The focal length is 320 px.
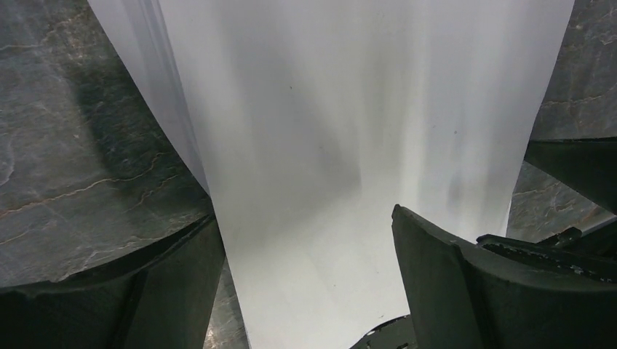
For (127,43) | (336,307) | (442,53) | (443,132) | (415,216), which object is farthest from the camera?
(336,307)

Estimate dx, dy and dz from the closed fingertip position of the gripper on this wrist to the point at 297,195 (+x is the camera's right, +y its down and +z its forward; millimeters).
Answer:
(-6, -8, 11)

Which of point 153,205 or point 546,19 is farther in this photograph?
point 546,19

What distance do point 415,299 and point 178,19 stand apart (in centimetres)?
13.3

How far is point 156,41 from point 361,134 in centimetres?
9.7

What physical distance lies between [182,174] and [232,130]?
0.095 feet

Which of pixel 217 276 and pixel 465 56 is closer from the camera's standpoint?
pixel 217 276

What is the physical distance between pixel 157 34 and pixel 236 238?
3.76 inches

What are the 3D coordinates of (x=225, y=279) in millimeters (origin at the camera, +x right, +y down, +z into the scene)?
(-48, 56, 170)

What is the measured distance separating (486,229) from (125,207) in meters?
0.242

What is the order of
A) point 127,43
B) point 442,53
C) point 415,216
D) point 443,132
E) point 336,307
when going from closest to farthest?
point 127,43 → point 415,216 → point 442,53 → point 443,132 → point 336,307

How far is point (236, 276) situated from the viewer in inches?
6.66

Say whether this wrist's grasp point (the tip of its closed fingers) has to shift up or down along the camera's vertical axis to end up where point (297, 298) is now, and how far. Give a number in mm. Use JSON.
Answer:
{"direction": "down", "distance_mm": 57}

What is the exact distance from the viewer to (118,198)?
129 millimetres

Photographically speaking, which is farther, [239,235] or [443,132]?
[443,132]

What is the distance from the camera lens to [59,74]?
0.341ft

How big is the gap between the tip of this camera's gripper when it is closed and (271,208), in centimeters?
2.1

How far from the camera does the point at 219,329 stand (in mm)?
184

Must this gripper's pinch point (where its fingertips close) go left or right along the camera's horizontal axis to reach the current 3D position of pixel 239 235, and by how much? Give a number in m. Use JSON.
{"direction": "left", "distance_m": 0.035}

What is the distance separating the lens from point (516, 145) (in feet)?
0.703

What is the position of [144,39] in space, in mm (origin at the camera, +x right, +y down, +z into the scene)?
(-59, -48, 109)

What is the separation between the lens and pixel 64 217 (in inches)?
4.89

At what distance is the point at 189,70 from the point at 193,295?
0.081 m

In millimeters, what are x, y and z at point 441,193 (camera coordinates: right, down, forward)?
(83, 11, 204)

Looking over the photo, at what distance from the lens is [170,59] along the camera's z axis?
115 millimetres

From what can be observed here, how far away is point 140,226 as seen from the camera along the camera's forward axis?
138 millimetres

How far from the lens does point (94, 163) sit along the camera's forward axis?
0.120m
